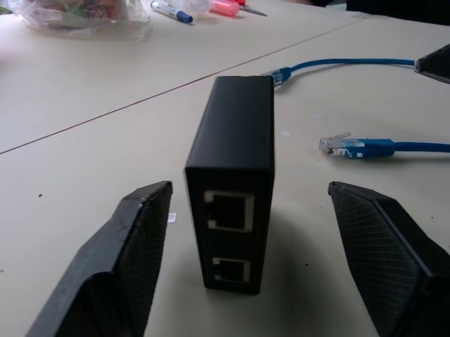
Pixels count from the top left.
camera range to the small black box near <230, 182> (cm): 6.9
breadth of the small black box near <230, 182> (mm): 21
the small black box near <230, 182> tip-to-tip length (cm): 7.7
